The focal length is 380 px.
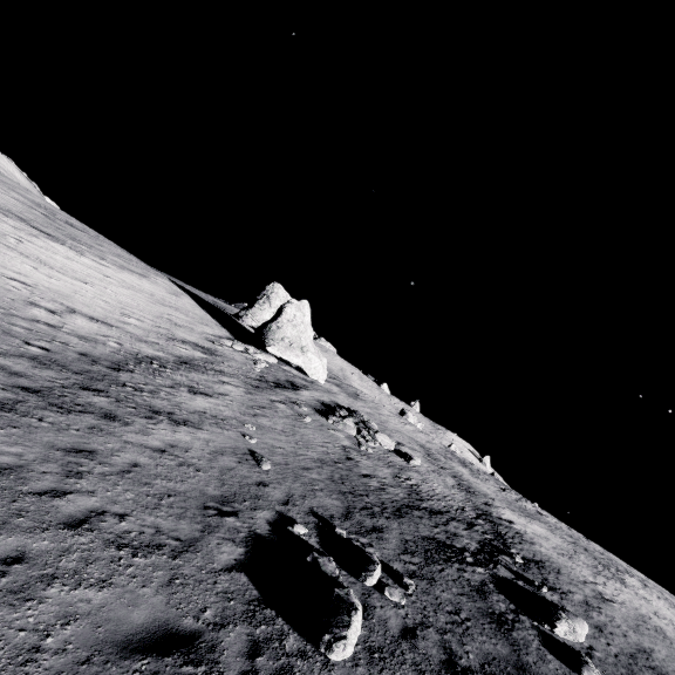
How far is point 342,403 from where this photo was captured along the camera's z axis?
28.0 m

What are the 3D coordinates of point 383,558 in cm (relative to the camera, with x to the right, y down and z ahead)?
(135, 659, 1120)

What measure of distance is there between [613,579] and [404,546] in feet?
53.9

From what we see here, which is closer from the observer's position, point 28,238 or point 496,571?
point 496,571

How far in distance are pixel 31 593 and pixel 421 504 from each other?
14441 mm

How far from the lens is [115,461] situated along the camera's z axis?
976 centimetres

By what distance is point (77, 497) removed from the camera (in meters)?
7.89

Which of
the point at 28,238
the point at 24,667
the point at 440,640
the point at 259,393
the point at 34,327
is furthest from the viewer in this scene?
the point at 28,238

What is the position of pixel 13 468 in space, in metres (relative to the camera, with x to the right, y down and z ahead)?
(-6.96, 2.82, 7.78)

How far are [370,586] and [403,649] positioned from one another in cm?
172

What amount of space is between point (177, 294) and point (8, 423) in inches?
1104

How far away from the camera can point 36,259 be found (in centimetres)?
2177

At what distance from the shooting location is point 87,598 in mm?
5845

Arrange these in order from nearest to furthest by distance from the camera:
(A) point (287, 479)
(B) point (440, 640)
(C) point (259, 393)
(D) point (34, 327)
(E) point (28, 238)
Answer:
(B) point (440, 640) < (A) point (287, 479) < (D) point (34, 327) < (C) point (259, 393) < (E) point (28, 238)

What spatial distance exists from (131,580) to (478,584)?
419 inches

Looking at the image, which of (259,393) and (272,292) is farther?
(272,292)

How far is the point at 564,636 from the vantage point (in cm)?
1130

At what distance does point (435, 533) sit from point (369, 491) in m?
2.87

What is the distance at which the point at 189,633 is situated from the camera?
6.08 m

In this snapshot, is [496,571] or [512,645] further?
[496,571]

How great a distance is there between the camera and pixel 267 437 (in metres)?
16.2

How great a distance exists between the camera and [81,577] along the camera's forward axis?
20.2 feet

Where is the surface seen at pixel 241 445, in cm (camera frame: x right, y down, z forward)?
(-371, 420, 1431)
